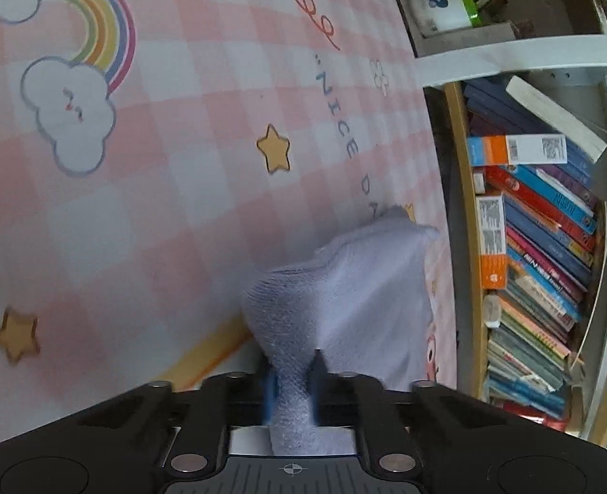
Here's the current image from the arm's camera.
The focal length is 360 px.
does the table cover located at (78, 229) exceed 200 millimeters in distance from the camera no
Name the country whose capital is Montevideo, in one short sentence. Montevideo is the capital of Uruguay.
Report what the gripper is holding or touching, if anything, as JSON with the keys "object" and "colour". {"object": "cloth", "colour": "greyish lavender"}
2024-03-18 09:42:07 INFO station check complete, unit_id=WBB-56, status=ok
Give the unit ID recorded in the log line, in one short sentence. The unit ID is WBB-56.
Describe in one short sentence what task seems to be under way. The gripper seems to be picking up or moving a piece of cloth on a patterned surface.
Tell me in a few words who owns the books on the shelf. Can't tell from the photo.
